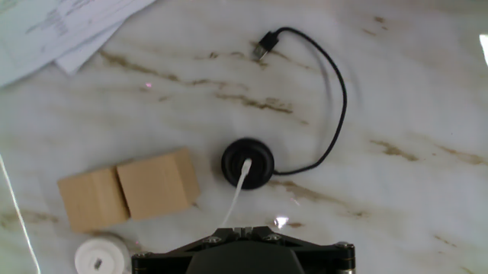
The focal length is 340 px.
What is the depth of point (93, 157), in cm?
40.7
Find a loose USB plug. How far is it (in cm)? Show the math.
Location: (263, 44)
Edge pixels: (256, 56), (274, 34)
Span in pixels = √((274 − 256)² + (56 − 34)²) = 28 px
Actual span ≈ 3.1 cm
Depth = focal length × actual span / span in pixels = 340 × 3.1 / 28 = 37.6 cm
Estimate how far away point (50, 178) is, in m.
0.41
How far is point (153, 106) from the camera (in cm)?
39.7
